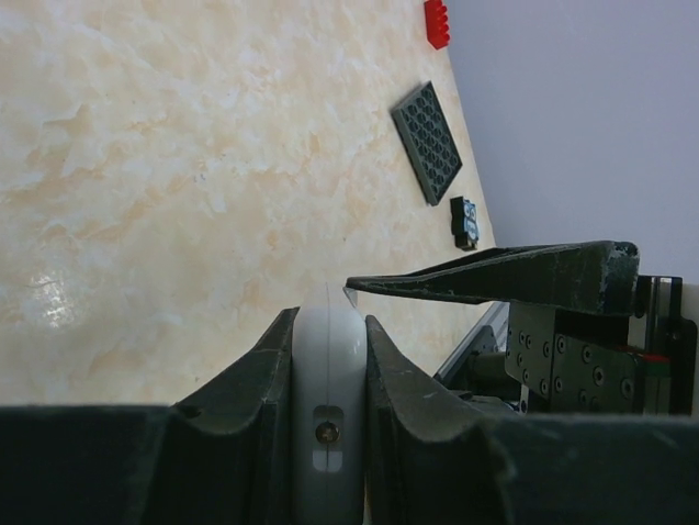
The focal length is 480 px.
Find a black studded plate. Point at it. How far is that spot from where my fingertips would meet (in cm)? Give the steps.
Where the fingertips would meet: at (328, 325), depth ≈ 14.9 cm
Black studded plate: at (418, 118), depth ≈ 59.9 cm
Ahead = object depth - fingertip depth = 59.9 - 14.9 = 45.0 cm
Right of the fingertips ≈ 11.4 cm
Down from the fingertips ≈ -20.3 cm
Straight-line distance = √(ahead² + right² + down²) = √(45.0² + 11.4² + (-20.3)²) = 50.7 cm
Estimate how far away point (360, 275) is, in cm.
45.4
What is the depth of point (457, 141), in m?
0.723
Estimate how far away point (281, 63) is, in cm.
40.7
